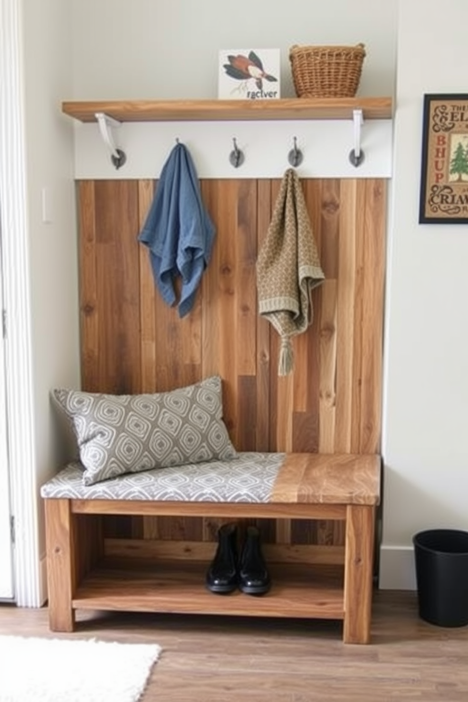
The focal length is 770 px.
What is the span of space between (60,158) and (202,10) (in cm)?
78

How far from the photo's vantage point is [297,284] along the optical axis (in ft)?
9.23

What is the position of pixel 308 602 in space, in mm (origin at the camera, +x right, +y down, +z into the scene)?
(253, 849, 2617)

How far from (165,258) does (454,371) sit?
1.13 metres

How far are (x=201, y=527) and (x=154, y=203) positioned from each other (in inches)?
50.9

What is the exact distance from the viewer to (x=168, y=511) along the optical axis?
256 cm

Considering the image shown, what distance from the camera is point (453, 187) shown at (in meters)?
2.71

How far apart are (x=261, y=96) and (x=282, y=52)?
24 centimetres

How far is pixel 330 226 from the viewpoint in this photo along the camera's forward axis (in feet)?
9.57

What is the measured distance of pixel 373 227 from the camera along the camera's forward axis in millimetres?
2900

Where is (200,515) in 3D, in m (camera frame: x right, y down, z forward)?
(-0.11, 0.54, 2.55)

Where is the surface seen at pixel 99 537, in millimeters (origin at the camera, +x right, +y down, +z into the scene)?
(-536, 740, 3080)

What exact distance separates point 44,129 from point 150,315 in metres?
0.79

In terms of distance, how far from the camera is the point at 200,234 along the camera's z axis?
9.29ft

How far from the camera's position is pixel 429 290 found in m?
2.77

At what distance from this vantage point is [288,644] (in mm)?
2547

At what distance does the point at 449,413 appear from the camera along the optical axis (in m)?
2.81

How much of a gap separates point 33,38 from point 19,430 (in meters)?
1.34
